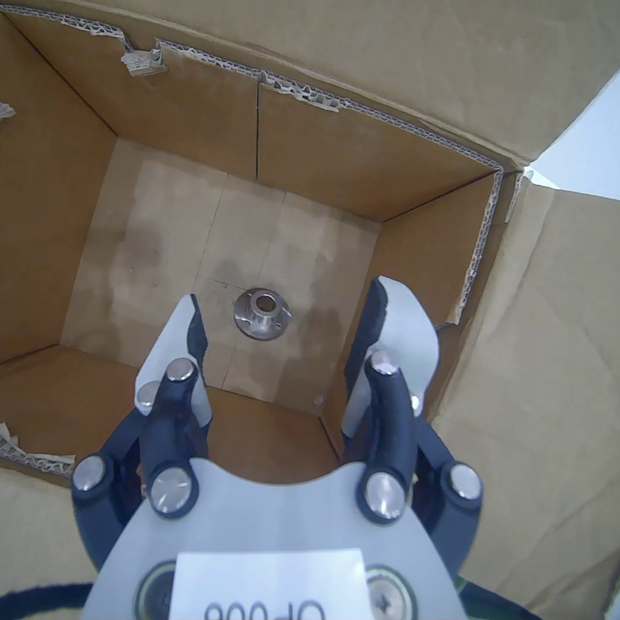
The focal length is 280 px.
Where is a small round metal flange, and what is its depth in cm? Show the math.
Location: (262, 313)
Edges: (234, 305), (289, 323)
Size in the image = √((289 − 234)² + (323 − 305)²) = 58 px
Actual size ≈ 6.1 cm
Distance = focal length × actual size / size in the image = 280 × 6.1 / 58 = 29.4 cm
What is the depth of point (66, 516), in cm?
13.1
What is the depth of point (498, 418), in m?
0.15
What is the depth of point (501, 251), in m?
0.15
